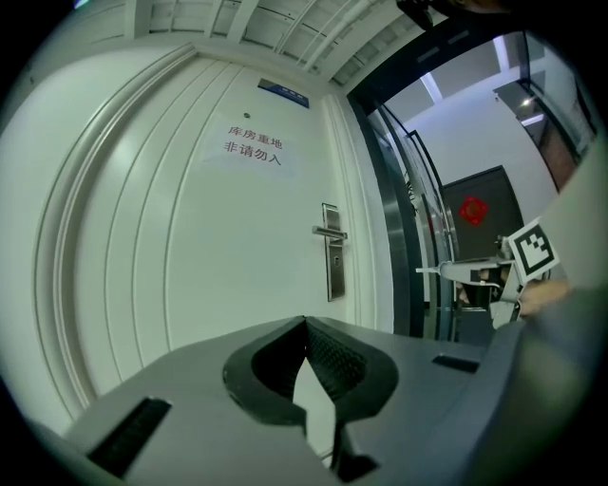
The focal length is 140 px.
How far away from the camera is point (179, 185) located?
274mm

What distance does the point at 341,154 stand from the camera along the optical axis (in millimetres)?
598

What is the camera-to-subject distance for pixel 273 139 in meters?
0.451

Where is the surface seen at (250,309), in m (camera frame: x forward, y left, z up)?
(0.314, 0.131, -0.161)

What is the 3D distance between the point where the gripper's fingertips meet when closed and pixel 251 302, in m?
0.266

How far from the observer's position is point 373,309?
471mm

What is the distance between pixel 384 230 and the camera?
2.151 ft

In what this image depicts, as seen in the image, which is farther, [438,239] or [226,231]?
[438,239]

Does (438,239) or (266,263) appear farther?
(438,239)

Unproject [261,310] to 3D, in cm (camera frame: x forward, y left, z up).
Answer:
(32.7, 10.6, -16.8)

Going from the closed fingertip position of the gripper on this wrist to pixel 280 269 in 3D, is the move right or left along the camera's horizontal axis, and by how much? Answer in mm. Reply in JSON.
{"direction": "left", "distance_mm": 72}

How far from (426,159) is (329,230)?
1602 millimetres

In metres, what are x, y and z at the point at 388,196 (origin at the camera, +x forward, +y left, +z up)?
(0.686, -0.448, 0.250)

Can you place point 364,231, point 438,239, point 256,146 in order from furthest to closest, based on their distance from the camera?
point 438,239 → point 364,231 → point 256,146

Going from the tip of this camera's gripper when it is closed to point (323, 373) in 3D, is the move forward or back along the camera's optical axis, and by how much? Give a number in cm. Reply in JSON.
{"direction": "back", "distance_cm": 3.5}

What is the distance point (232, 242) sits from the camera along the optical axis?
326 millimetres

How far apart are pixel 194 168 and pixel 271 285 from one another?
1.231 feet

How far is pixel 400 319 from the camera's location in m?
0.554

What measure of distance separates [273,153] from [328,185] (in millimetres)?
242

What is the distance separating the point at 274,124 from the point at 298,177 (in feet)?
0.857

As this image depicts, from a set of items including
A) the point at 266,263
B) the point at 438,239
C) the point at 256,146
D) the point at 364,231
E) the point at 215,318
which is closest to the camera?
the point at 215,318

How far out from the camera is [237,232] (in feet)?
1.107

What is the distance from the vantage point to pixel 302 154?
0.510 meters

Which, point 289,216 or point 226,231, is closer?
point 226,231

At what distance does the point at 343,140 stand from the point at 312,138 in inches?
7.11

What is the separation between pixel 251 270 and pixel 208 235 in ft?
0.430

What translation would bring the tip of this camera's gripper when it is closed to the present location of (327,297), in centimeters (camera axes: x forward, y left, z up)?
(32.6, -6.4, -11.9)
